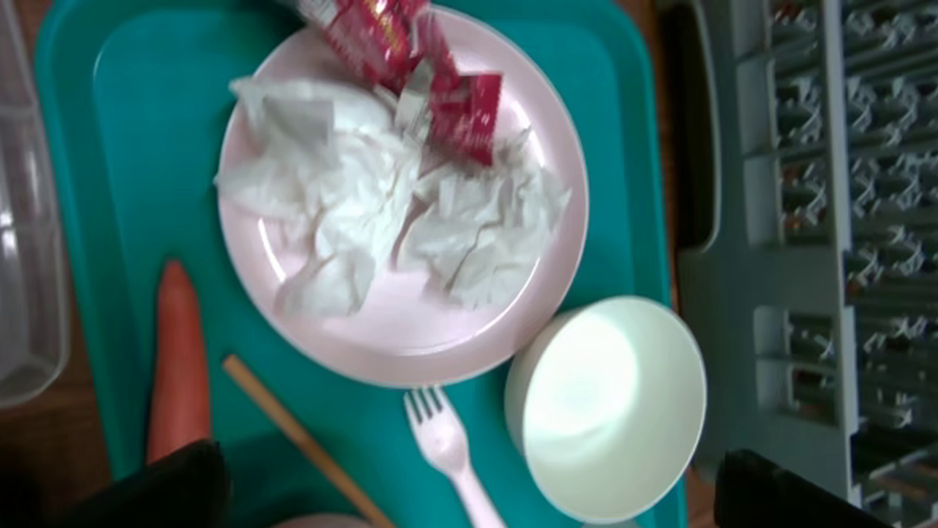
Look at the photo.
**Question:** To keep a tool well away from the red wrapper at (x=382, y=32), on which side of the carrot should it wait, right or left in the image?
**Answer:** left

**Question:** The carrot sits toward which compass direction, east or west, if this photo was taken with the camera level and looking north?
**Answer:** west

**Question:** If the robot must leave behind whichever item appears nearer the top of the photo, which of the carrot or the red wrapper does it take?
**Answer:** the carrot

